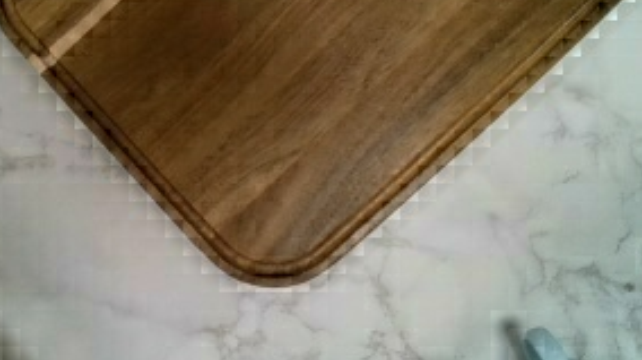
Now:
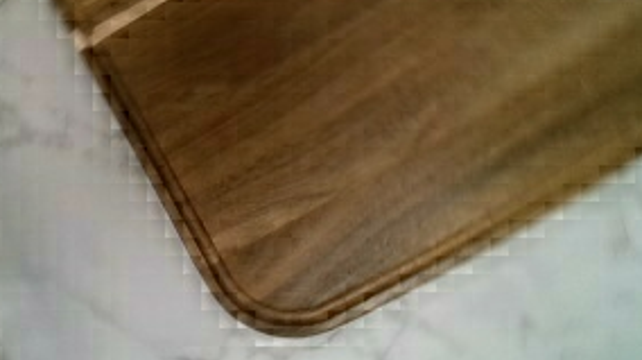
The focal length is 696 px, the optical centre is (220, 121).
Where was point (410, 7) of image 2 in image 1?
out of view
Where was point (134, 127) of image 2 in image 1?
[108, 133]
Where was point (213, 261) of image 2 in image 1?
[210, 236]
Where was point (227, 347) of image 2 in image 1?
[241, 308]
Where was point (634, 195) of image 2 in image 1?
[562, 87]
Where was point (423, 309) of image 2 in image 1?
[403, 228]
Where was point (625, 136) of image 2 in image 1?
[542, 42]
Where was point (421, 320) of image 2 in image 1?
[403, 238]
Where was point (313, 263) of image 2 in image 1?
[298, 216]
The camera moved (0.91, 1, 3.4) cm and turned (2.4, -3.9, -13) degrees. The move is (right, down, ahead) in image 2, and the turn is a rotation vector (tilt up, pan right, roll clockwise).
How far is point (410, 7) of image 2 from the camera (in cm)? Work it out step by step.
Match in image 1: out of view, so can't triangulate
Depth ≈ 42.6 cm
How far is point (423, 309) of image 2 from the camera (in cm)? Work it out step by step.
Match in image 1: (403, 228)
Lens distortion: small
Corrected for the turn = (403, 228) rotated by (-2.4, 3.9, 13) degrees = (423, 305)
Parallax in y = 305 - 309 = -4 px, too small to triangulate
Depth ≈ 40.6 cm
